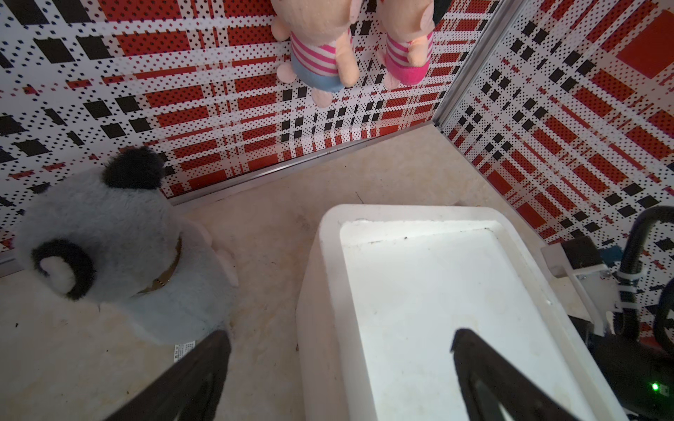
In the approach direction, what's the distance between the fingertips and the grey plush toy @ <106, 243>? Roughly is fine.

10 cm

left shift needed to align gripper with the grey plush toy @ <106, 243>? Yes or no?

yes

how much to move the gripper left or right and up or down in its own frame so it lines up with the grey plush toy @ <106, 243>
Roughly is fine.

19 cm to the left and 2 cm down

